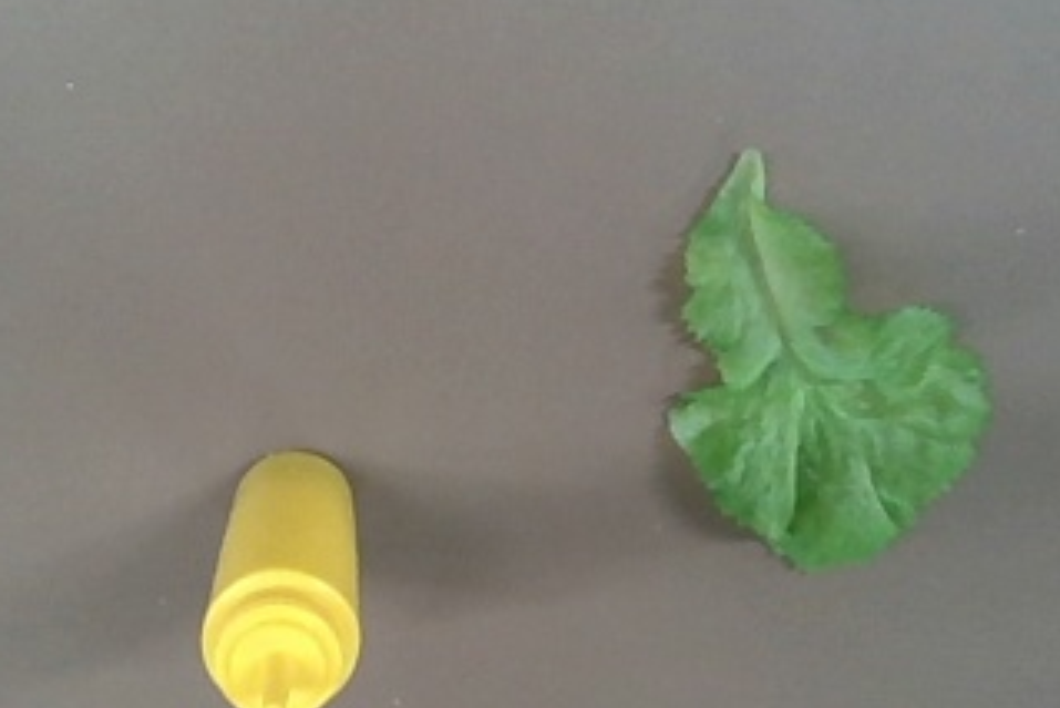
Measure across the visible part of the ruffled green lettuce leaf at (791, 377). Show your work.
Real span: about 13.9 cm
Edges: (682, 282), (932, 501)
Span in the image = sqrt((932 - 682)^2 + (501 - 282)^2) = 332 px
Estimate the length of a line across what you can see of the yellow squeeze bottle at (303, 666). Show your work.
Real span: about 4.5 cm
Edges: (204, 666), (357, 666)
Span in the image = 357 - 204 = 153 px
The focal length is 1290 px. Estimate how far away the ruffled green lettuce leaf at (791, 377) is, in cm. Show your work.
Distance from the camera = focal length * real span / span in the image = 1290 * 13.9 / 332 = 54.0 cm
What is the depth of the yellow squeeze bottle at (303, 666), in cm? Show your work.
Distance from the camera = focal length * real span / span in the image = 1290 * 4.5 / 153 = 37.9 cm
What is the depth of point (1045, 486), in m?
0.533
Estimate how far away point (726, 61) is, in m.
0.484
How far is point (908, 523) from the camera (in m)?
0.525
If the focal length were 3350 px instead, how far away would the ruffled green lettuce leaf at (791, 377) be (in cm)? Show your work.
Distance from the camera = focal length * real span / span in the image = 3350 * 13.9 / 332 = 140.3 cm
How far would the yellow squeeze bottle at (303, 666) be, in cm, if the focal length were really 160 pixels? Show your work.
Distance from the camera = focal length * real span / span in the image = 160 * 4.5 / 153 = 4.7 cm
